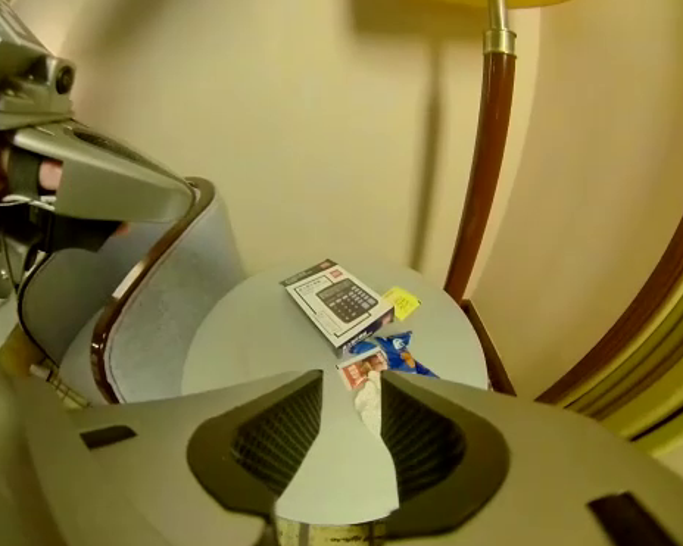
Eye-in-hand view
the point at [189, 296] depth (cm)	45.9
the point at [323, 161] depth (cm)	66.1
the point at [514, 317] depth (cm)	69.3
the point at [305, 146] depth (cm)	63.1
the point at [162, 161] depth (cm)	64.0
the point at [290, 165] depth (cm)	67.0
